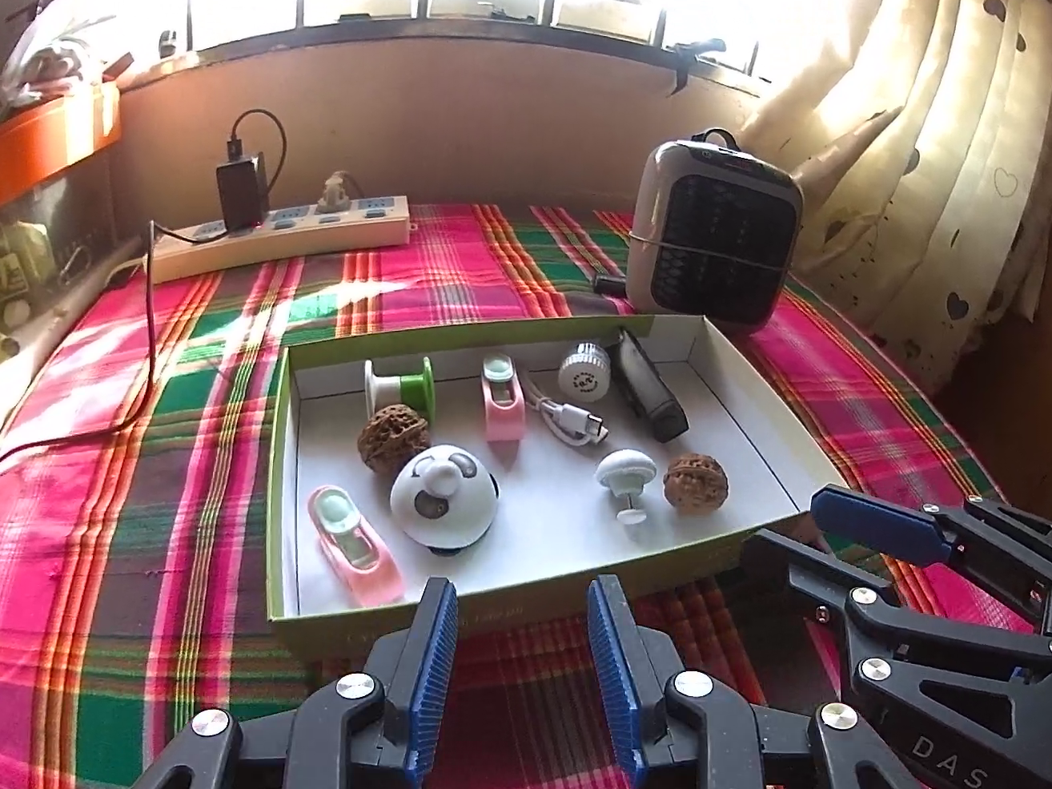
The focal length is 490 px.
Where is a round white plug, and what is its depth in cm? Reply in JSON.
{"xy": [585, 373], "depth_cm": 24.5}
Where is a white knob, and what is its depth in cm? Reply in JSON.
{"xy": [626, 477], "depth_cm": 20.6}
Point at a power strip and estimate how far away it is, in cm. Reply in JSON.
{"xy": [280, 233], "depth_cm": 34.9}
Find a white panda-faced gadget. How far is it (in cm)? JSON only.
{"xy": [445, 498], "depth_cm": 18.4}
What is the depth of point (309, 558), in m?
0.179
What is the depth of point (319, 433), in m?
0.225
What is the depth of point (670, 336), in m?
0.282
